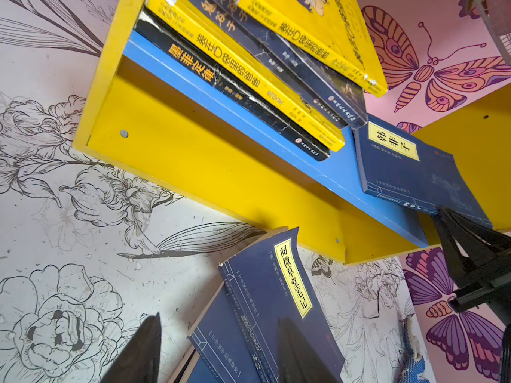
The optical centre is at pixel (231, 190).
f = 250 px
Q1. hey, could you tell me where the yellow book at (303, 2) is compared to the gripper's fingertips? i'd like x, y, z in inches, with the camera's axes being x right, y down, z forward.
A1. 2.7, -7.4, 4.1

